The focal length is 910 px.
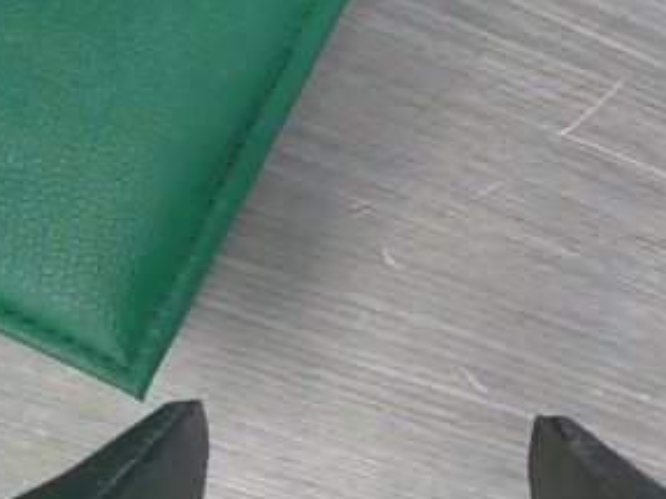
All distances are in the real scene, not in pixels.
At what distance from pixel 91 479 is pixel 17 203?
91 mm

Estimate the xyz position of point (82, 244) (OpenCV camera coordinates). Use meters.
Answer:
(-0.050, -0.001, 0.187)

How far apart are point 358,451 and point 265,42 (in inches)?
5.72

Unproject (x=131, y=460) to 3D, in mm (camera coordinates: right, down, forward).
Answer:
(-26, 27, 116)

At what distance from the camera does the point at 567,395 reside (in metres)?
0.295

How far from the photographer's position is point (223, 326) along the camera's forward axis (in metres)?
0.282

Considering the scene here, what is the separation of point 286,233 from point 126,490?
0.591ft

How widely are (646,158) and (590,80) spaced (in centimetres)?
3.2

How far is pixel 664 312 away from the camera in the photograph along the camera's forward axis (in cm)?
29.8

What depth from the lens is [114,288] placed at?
0.619ft

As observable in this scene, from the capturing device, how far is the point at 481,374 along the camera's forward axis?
29.1 centimetres

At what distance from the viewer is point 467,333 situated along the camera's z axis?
29.0 cm

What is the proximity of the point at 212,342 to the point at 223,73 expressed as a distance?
4.43 inches

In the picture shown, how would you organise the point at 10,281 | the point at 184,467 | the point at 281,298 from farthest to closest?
the point at 281,298, the point at 10,281, the point at 184,467

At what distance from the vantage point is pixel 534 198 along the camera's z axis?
291mm

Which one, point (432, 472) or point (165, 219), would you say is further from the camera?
point (432, 472)

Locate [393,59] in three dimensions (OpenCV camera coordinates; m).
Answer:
(0.019, -0.058, 0.285)

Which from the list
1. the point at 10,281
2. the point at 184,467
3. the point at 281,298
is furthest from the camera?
the point at 281,298

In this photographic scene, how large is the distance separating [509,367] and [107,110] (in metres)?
0.161

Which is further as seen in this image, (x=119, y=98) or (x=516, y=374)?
(x=516, y=374)

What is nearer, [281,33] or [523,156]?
[281,33]

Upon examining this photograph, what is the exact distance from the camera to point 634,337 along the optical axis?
0.297 meters

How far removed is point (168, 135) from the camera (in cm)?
18.9
